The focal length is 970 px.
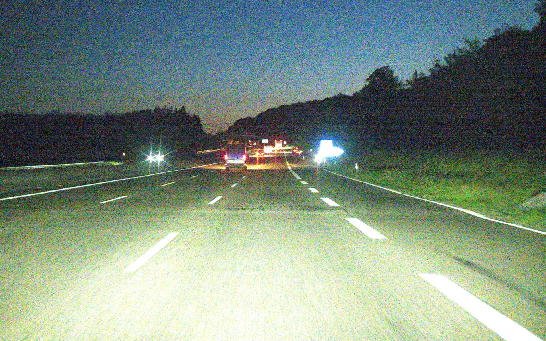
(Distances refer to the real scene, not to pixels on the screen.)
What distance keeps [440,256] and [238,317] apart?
21.1 feet

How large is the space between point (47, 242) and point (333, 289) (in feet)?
24.8

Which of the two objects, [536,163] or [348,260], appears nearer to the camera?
[348,260]

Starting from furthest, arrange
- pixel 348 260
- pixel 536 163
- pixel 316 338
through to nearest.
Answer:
pixel 536 163 → pixel 348 260 → pixel 316 338

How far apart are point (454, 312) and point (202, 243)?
8.08 metres

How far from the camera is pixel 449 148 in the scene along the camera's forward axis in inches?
2217

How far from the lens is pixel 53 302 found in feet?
34.2

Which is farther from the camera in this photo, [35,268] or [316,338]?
[35,268]

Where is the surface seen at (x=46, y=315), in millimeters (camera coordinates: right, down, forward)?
(-2197, 1446, 9527)

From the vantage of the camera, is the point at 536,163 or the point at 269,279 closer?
the point at 269,279

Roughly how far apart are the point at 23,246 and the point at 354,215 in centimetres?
1116

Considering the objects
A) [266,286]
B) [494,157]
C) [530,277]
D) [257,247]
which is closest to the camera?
[266,286]

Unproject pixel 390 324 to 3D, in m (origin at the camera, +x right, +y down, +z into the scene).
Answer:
(1.12, 1.48, 9.17)

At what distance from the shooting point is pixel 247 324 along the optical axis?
905 cm

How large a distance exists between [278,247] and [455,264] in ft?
11.9

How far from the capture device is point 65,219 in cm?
2344

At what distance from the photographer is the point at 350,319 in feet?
30.9

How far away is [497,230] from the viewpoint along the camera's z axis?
20.5 metres

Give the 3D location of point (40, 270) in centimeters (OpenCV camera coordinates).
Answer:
(-313, 140, 1319)

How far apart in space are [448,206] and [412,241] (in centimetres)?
1260

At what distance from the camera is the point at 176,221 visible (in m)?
23.0

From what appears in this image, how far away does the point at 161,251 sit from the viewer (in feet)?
52.2

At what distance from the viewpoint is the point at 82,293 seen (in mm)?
11101
